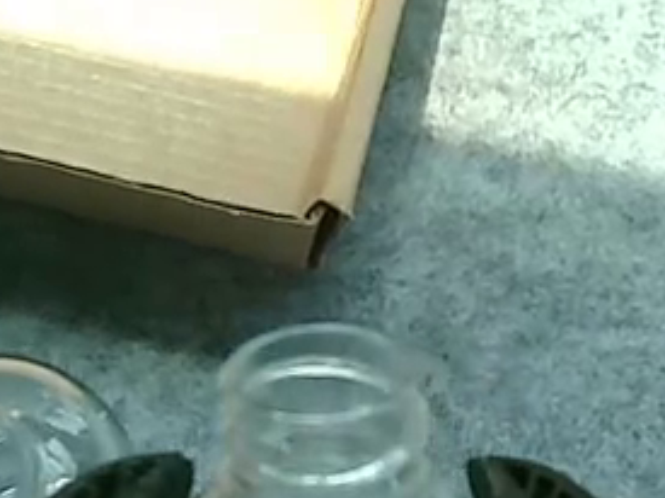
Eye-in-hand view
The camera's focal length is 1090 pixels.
**What is the distance between the camera and pixel [557, 109]?**
approx. 253 mm

**Tell me the distance between pixel [598, 143] and pixel [15, 64].**
approx. 132 mm

**What's the depth to pixel [255, 313]?**
approx. 233 mm

**Let me know the depth of pixel [15, 64].**
approx. 243 mm

**Check whether the distance from the camera to pixel [274, 230] is below 100 mm.**
no

**400 mm: is pixel [598, 143] farther than that from the camera?**
no

**depth of pixel [448, 383]**
approx. 232 mm

**How much distance separates the camera from pixel [446, 47]?**
approx. 255 mm

